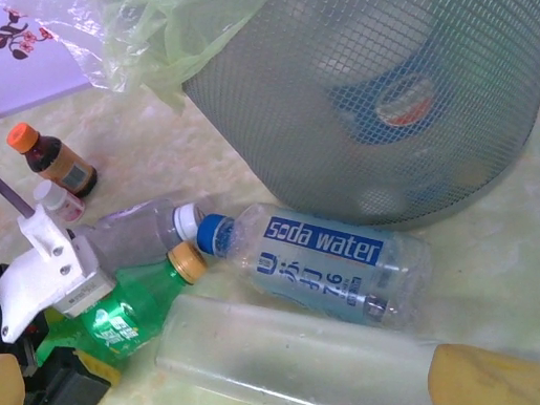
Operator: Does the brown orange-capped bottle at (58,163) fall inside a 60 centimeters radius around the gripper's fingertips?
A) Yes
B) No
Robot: A
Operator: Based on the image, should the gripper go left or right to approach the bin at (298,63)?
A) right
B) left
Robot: A
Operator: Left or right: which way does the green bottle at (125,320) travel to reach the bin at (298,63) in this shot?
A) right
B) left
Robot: A
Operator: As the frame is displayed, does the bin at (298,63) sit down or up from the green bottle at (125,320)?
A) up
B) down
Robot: A
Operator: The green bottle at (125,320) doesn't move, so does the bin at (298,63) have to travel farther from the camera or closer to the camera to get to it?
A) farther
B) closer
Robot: A
